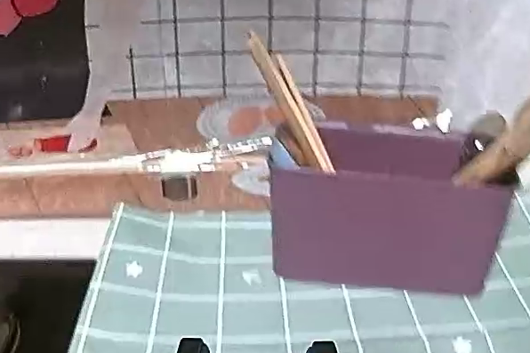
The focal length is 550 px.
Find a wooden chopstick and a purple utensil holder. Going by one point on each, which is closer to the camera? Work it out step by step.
Wooden chopstick: at (283, 98), depth ≈ 44.5 cm
Purple utensil holder: at (391, 222), depth ≈ 39.9 cm
Comparison: 39.9 < 44.5
Closer: purple utensil holder
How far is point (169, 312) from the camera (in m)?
0.413
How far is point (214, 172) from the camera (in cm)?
51.2
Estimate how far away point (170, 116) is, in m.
0.493
